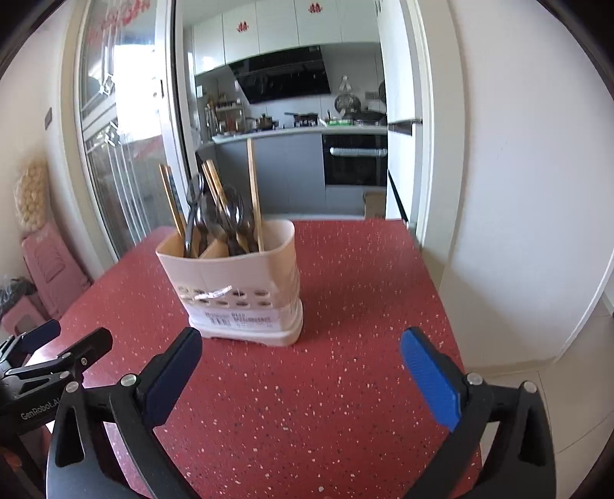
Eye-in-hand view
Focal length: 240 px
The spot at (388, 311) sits 309 mm from the camera.
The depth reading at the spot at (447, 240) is 438 mm.
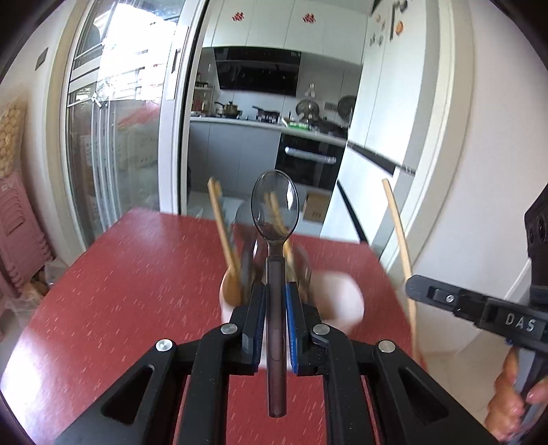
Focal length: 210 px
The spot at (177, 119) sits 445 mm from the camera.
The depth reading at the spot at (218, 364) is 57 mm.
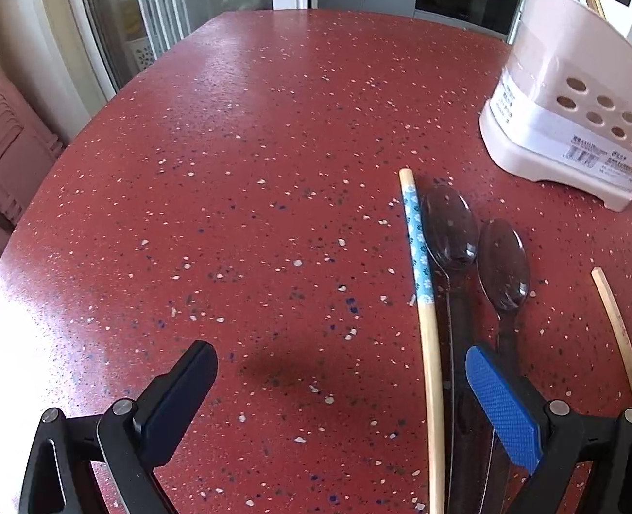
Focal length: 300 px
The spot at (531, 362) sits 97 mm from the camera.
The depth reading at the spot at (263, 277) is 125 mm.
